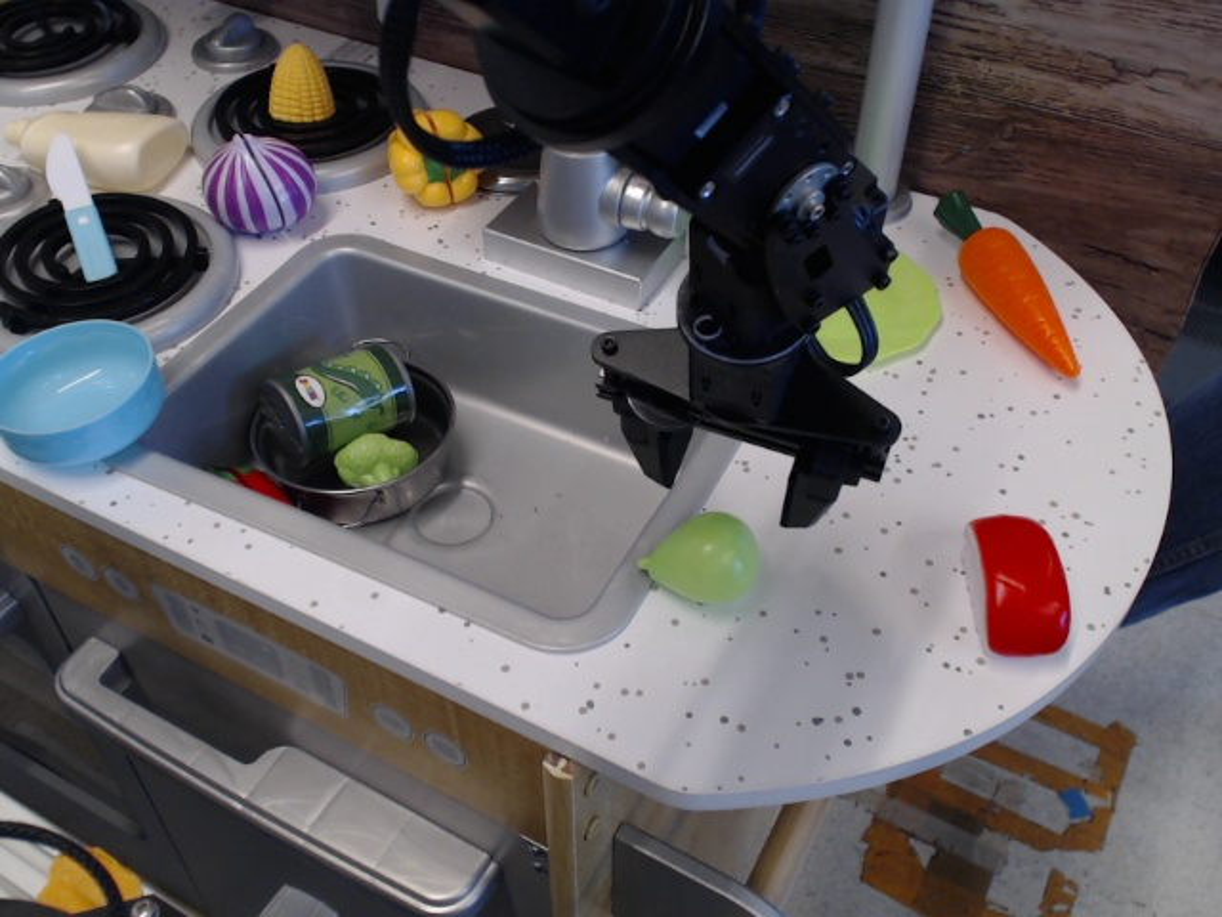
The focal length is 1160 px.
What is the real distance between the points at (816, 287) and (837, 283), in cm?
0.8
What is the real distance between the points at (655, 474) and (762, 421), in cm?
6.9
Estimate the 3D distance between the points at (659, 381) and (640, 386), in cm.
1.3
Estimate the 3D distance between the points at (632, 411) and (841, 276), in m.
0.106
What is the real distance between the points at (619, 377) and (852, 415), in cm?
8.0
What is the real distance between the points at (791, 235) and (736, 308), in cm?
4.3
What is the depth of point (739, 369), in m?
0.322
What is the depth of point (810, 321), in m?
0.307
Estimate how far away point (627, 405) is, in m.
0.385
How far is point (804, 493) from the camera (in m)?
0.386
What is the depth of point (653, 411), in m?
0.386
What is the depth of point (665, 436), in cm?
39.8
